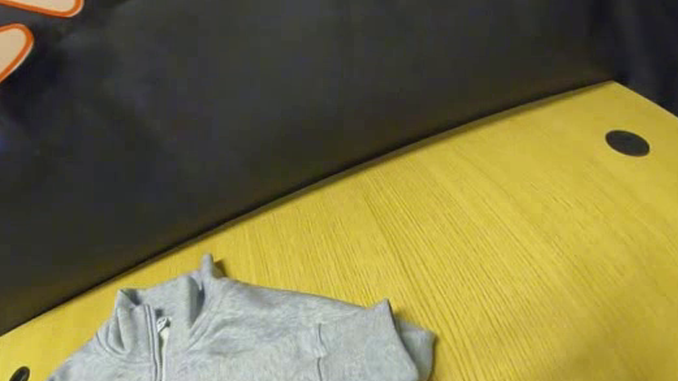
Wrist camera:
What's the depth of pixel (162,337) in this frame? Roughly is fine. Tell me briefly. The camera sees pixel (162,337) at a depth of 366 millimetres.
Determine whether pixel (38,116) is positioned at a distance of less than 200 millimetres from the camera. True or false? false
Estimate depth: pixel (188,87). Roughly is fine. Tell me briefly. Pixel (188,87) lies at roughly 408 millimetres from the camera.
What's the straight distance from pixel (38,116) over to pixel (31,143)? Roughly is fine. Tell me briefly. Pixel (38,116) and pixel (31,143) sit about 39 millimetres from each other.
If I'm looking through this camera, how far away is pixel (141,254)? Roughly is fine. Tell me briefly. From the lens, pixel (141,254) is about 498 millimetres away.
